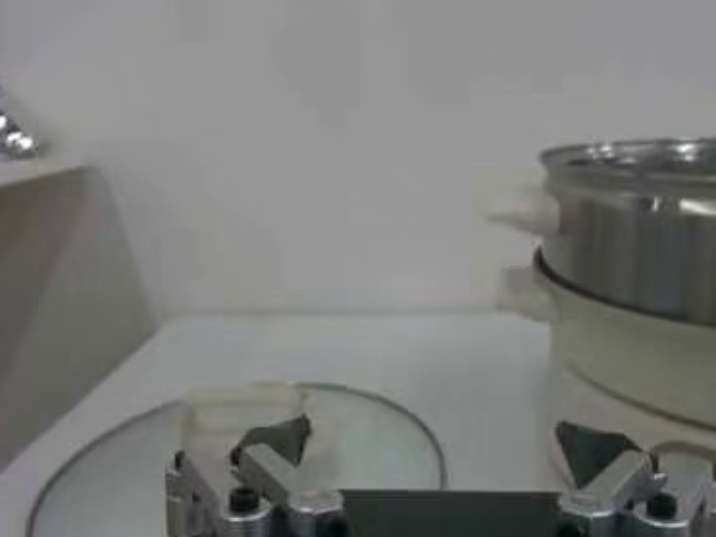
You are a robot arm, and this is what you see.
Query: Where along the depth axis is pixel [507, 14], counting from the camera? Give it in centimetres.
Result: 66.5 centimetres
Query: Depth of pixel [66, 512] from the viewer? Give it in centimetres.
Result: 45.7 centimetres
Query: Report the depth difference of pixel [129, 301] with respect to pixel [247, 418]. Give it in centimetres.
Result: 41.1 centimetres
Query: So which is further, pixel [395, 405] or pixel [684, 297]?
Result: Pixel [395, 405]
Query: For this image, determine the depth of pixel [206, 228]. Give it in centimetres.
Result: 78.9 centimetres
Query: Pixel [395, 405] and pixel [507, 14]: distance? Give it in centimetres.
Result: 42.4 centimetres
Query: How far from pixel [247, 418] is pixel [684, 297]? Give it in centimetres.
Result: 27.7 centimetres
